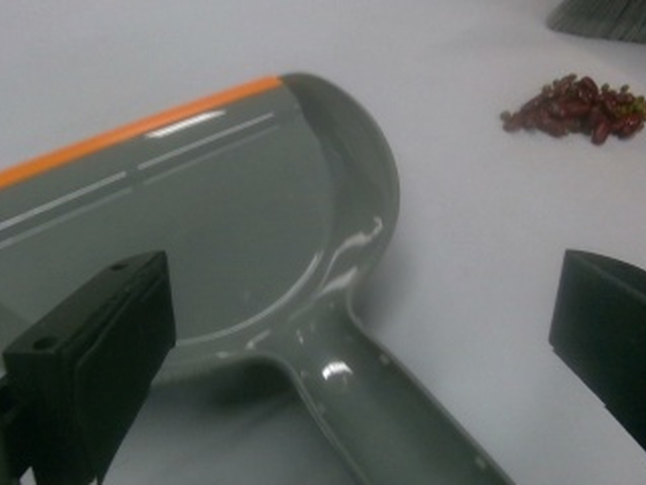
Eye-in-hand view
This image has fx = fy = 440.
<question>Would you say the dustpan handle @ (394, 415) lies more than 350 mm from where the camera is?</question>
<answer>no</answer>
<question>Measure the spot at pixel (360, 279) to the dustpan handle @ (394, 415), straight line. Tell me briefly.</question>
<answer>That's roughly 54 mm.</answer>
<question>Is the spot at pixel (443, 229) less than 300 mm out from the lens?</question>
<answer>yes</answer>
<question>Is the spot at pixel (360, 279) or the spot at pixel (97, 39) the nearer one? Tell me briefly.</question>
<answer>Closer: the spot at pixel (360, 279)</answer>
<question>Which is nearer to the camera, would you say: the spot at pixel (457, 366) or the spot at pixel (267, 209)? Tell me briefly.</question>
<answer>the spot at pixel (457, 366)</answer>
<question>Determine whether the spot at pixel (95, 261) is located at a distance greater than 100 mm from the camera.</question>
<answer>yes</answer>
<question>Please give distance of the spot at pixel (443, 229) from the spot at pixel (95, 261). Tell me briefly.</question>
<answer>I get 147 mm.</answer>
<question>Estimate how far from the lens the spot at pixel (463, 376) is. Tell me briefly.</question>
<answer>The camera is 158 mm from the spot at pixel (463, 376).</answer>
